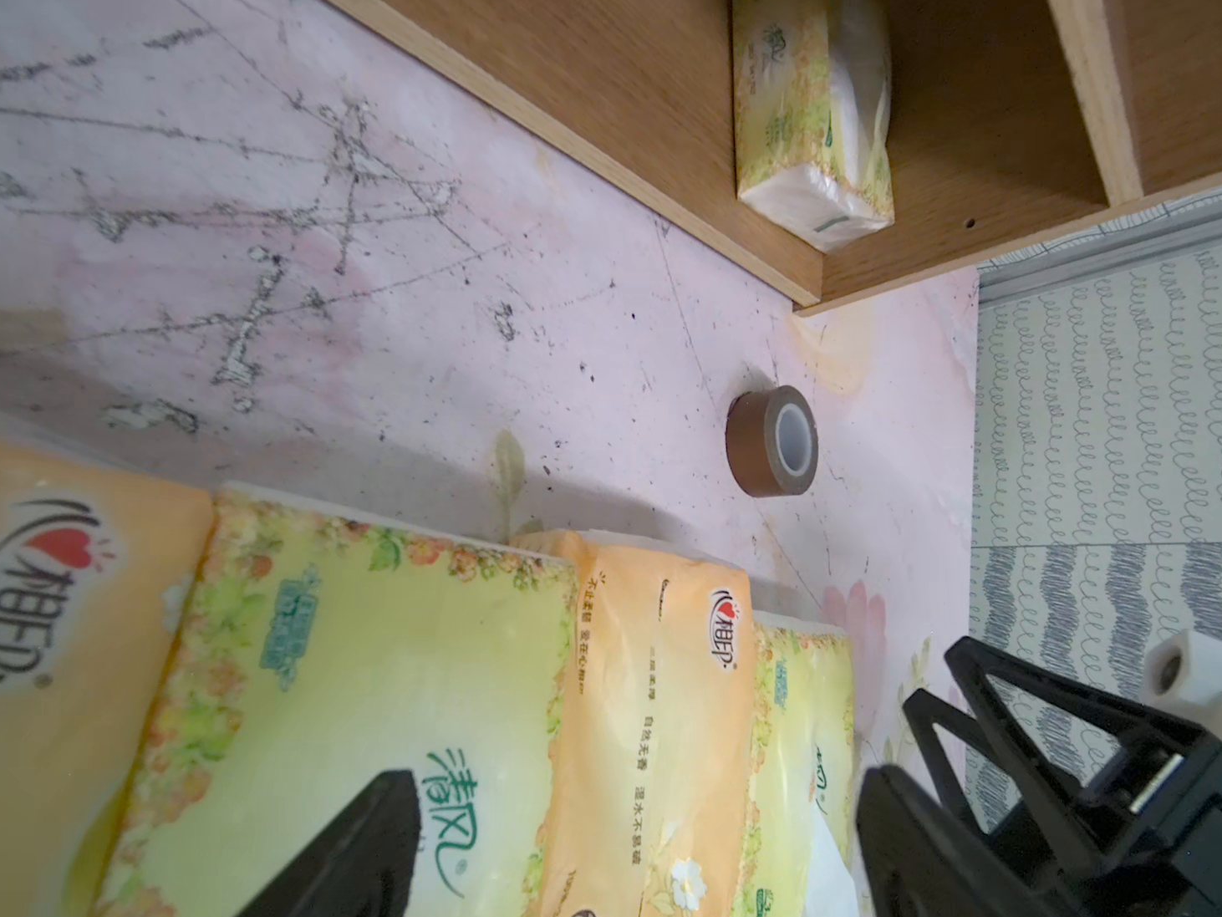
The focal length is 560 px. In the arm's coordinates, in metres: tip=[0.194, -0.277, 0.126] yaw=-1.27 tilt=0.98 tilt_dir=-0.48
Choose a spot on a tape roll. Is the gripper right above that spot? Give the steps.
Tape roll: at (769, 420)
Going straight down, the gripper lands at: (463, 735)
Gap right in the image ≈ 0.180 m
Gap up in the image ≈ 0.112 m
Image right, in the arm's axes = (cos(yaw), sin(yaw)) = (cos(-1.27), sin(-1.27)) = (0.296, -0.955)
Image up, in the arm's axes = (-sin(yaw), cos(yaw)) = (0.955, 0.296)
Move = gap right · image right + gap up · image up = 0.180 · (0.296, -0.955) + 0.112 · (0.955, 0.296) = (0.160, -0.139) m
Target = tip + move = (0.194, -0.277) + (0.160, -0.139) = (0.354, -0.416) m
Distance to move = √(0.160² + (-0.139)²) = 0.212 m
Lined up (within 0.02 m)? 0.212 ≥ 0.02, so no
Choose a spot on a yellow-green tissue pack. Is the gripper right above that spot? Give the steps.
Yellow-green tissue pack: at (808, 40)
Going straight down, the gripper lands at: (463, 735)
Gap right in the image ≈ 0.151 m
Gap up in the image ≈ 0.272 m
Image right, in the arm's axes = (cos(yaw), sin(yaw)) = (cos(-1.27), sin(-1.27)) = (0.296, -0.955)
Image up, in the arm's axes = (-sin(yaw), cos(yaw)) = (0.955, 0.296)
Move = gap right · image right + gap up · image up = 0.151 · (0.296, -0.955) + 0.272 · (0.955, 0.296) = (0.304, -0.064) m
Target = tip + move = (0.194, -0.277) + (0.304, -0.064) = (0.498, -0.341) m
Distance to move = √(0.304² + (-0.064)²) = 0.311 m
Lined up (within 0.02 m)? 0.311 ≥ 0.02, so no
